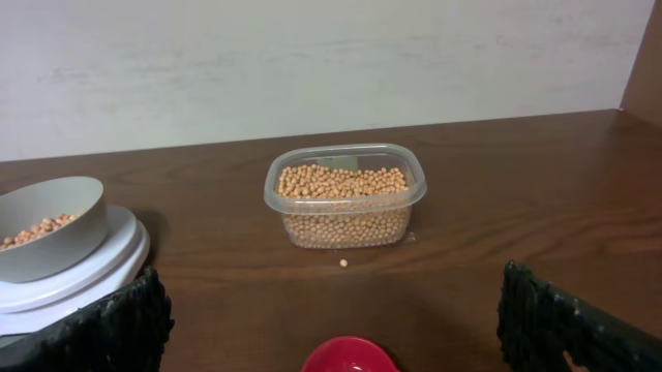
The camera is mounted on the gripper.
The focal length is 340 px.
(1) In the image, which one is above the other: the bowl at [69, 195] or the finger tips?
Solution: The bowl at [69, 195].
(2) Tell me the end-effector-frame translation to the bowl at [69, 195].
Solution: Left by 0.275 m / down by 0.086 m / forward by 0.242 m.
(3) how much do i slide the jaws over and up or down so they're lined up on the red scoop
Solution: Right by 0.013 m / down by 0.126 m.
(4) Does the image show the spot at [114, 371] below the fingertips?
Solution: Yes.
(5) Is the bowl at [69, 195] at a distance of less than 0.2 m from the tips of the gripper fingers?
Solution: No.
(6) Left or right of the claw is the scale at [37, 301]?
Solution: Left.
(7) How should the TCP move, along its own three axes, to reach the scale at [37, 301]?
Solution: Left by 0.244 m / down by 0.134 m / forward by 0.139 m.
